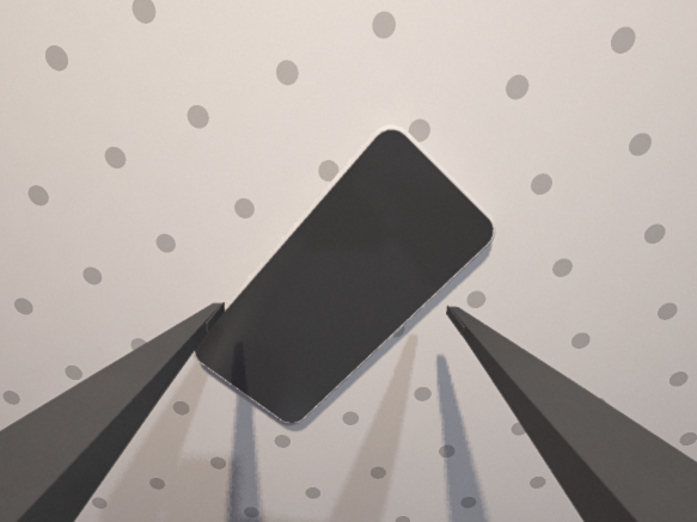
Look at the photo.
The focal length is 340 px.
<question>Find the distance between the phone seen at (347, 276) and the camera.
A: 60 mm
B: 100 mm
C: 165 mm
D: 37 mm</question>
<answer>C</answer>
<question>How far do you reckon the surface at (26, 203) is from the phone seen at (347, 276)?
A: 253 mm
B: 158 mm</question>
<answer>B</answer>
<question>When you look at this photo, can you tell me which of the two, the surface at (26, 203) or the surface at (83, 520), is positioned farther away from the camera that took it?
A: the surface at (26, 203)
B: the surface at (83, 520)</question>
<answer>B</answer>
<question>Work out whether the surface at (656, 449) or the surface at (19, 294) is the more distant one.
A: the surface at (19, 294)
B: the surface at (656, 449)</question>
<answer>A</answer>
<question>How far apart are the surface at (220, 433) and the surface at (83, 520) in real space, point to point?
A: 15 mm
B: 30 mm
C: 61 mm
D: 123 mm</question>
<answer>D</answer>
